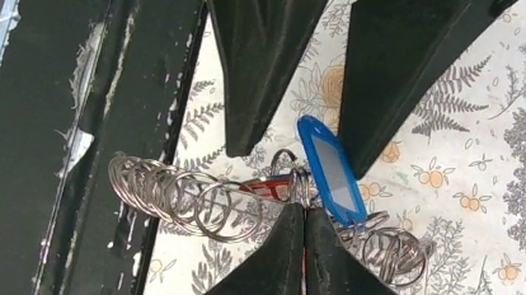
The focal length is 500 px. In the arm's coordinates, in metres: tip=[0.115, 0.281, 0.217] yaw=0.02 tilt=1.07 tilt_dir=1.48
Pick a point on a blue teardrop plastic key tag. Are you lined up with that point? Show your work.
Blue teardrop plastic key tag: pixel (336, 182)
Going straight down, the gripper lands at: (251, 236)
Gap right in the picture ≈ 0.011 m
Gap up in the picture ≈ 0.012 m
Picture right, in the arm's axes = (cos(yaw), sin(yaw)) = (cos(0.02), sin(0.02)) = (1.000, 0.020)
Picture up, in the arm's axes = (-sin(yaw), cos(yaw)) = (-0.020, 1.000)
Move = gap right × picture right + gap up × picture up = 0.011 × (1.000, 0.020) + 0.012 × (-0.020, 1.000) = (0.011, 0.012) m
Target = tip + move = (0.115, 0.281) + (0.011, 0.012) = (0.126, 0.293) m
Length of the move = √(0.011² + 0.012²) = 0.016 m
Lined up (within 0.02 m)? 0.016 < 0.02, so yes
